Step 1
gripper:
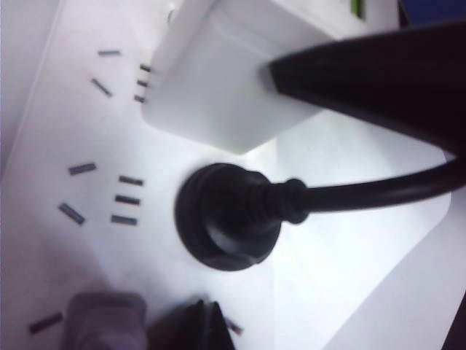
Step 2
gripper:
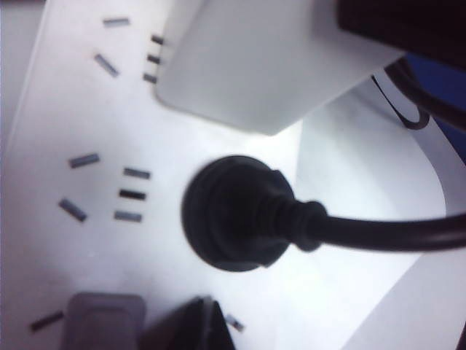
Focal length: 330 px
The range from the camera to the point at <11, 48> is 135 mm.
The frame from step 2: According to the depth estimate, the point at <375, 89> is 246 mm from the camera.
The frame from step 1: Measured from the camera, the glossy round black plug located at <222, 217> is 99 mm away.
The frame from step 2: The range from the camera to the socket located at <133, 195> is 97 mm.
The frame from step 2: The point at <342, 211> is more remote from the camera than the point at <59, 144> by 97 mm.
